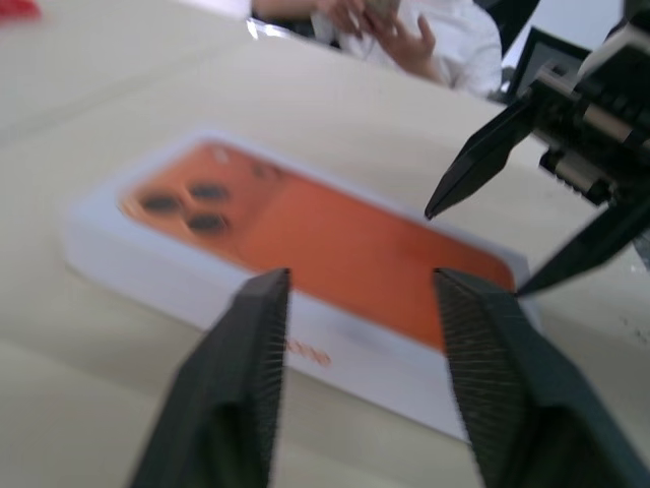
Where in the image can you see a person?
[406,32]

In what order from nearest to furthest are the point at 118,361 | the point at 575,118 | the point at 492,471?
1. the point at 492,471
2. the point at 118,361
3. the point at 575,118

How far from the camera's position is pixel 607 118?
153 millimetres

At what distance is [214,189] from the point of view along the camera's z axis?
0.531 feet

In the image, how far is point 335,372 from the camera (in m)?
0.13

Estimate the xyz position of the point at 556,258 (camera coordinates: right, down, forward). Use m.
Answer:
(0.086, 0.004, 0.148)

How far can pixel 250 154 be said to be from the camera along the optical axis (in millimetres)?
191

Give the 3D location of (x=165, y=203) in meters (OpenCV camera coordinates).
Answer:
(-0.058, -0.016, 0.147)

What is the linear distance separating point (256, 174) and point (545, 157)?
13.2cm

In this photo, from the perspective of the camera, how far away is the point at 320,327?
12.7 cm

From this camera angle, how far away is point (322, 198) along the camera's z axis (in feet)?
0.59

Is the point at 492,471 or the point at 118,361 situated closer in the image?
the point at 492,471

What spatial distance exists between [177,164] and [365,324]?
10.5 cm

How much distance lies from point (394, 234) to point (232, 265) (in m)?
0.07

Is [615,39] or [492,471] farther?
[615,39]

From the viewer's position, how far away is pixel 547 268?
0.481 feet

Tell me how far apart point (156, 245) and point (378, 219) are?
0.301ft

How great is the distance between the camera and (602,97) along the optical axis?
6.03 inches
